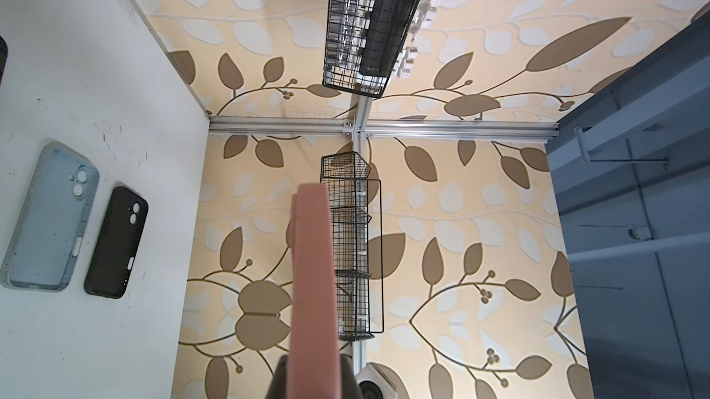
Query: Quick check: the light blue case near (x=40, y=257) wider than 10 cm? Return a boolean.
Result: False
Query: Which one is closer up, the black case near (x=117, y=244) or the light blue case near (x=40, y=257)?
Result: The light blue case is the nearer one.
